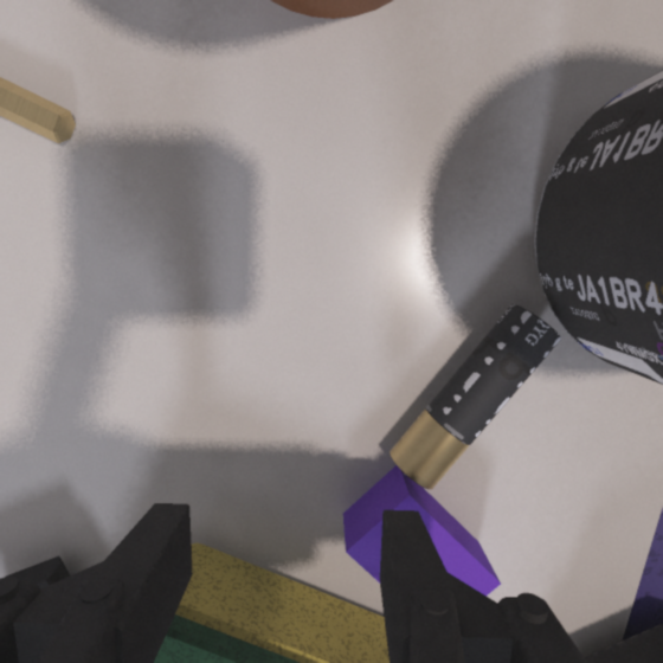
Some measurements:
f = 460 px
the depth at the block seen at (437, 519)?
Looks like 11.5 cm.

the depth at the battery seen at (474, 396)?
Looks like 11.0 cm.

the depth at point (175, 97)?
Looks like 11.1 cm.

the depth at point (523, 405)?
Looks like 12.5 cm.

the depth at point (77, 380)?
Looks like 12.2 cm.

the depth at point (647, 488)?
Looks like 13.0 cm.

